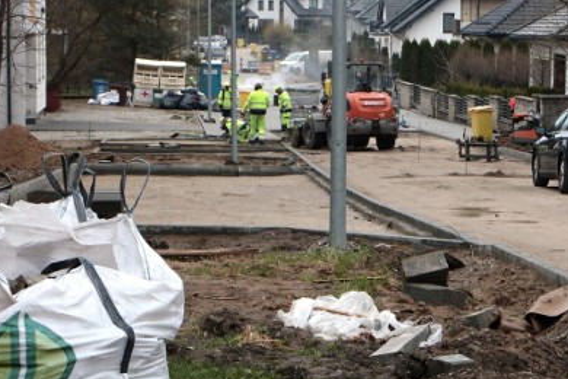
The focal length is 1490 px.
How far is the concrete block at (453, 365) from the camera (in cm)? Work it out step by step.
Edges: (427, 372), (473, 360)
True size ≈ 26.3 cm
Apparent size = sqrt((473 - 427)^2 + (372 - 360)^2) = 48 px
Distance = focal length * true size / apparent size = 1490 * 26.3 / 48 = 816.4 cm
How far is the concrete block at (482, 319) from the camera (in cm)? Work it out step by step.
Edges: (462, 318), (501, 318)
True size ≈ 25.6 cm
Apparent size = 501 - 462 = 39 px
Distance = focal length * true size / apparent size = 1490 * 25.6 / 39 = 978.1 cm
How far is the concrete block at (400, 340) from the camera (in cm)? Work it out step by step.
Edges: (372, 357), (431, 327)
True size ≈ 38.7 cm
Apparent size = sqrt((431 - 372)^2 + (357 - 327)^2) = 66 px
Distance = focal length * true size / apparent size = 1490 * 38.7 / 66 = 873.7 cm
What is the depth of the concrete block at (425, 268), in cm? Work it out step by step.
Edges: (401, 268), (449, 268)
True size ≈ 38.2 cm
Apparent size = 449 - 401 = 48 px
Distance = focal length * true size / apparent size = 1490 * 38.2 / 48 = 1185.8 cm
